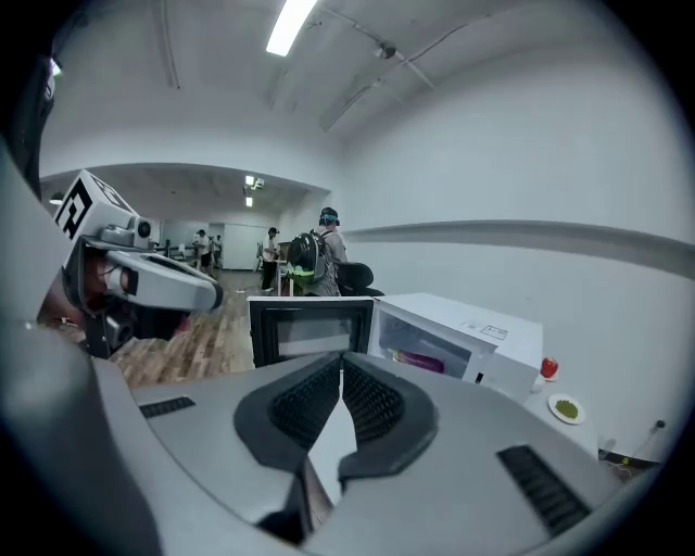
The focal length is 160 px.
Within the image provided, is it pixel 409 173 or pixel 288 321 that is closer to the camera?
pixel 288 321

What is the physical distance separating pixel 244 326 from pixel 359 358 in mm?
2736

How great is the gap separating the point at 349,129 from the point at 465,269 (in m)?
2.639

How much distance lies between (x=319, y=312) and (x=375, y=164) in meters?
2.149

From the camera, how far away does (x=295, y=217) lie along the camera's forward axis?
4436mm

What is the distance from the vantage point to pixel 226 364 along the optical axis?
1359mm

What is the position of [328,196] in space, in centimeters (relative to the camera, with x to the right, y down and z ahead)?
(-28.0, -132.8, 263.9)

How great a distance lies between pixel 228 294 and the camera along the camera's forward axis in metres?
3.456

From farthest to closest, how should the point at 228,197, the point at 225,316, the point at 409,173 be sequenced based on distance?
the point at 228,197
the point at 225,316
the point at 409,173

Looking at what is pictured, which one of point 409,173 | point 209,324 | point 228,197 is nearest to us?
point 409,173

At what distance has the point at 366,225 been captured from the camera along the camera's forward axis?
2.080 meters

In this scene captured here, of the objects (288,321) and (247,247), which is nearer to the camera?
(288,321)

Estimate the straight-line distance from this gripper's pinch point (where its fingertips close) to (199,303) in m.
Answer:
0.116

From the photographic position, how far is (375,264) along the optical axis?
2136mm

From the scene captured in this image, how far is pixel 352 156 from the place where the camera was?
229.4 centimetres

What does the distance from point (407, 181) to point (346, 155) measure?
1.522m

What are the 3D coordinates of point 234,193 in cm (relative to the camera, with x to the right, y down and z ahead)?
(-338.6, -244.6, 417.2)

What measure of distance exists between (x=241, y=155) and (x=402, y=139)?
205.6 centimetres

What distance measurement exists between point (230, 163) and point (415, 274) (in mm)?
2684

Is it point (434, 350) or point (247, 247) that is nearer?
point (434, 350)

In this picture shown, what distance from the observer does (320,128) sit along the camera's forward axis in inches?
84.87

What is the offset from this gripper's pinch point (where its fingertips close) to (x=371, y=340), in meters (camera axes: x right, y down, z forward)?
(0.096, 0.167, 0.411)

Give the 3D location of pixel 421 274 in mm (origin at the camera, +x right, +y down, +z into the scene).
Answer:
(765, 3, 1546)

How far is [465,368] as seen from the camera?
1.403 ft

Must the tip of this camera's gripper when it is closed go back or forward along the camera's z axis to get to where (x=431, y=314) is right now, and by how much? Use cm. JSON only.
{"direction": "forward", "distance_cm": 26.4}

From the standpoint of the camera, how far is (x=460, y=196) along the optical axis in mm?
1067

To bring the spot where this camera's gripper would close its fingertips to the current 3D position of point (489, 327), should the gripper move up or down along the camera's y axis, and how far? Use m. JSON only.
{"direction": "down", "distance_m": 0.065}
